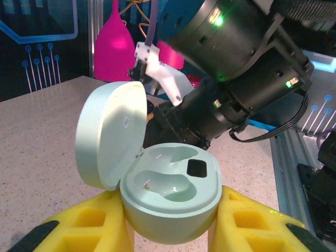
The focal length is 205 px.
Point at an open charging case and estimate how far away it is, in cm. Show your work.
Pixel: (171, 202)
Edges: (84, 104), (207, 228)
Size in the image = √((207 - 84)² + (228 - 104)²) = 175 px
Physical size ≈ 5.9 cm
Depth = focal length × physical size / size in the image = 205 × 5.9 / 175 = 6.9 cm
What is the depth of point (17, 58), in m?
0.550
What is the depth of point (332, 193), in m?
0.365
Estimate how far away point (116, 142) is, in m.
0.089
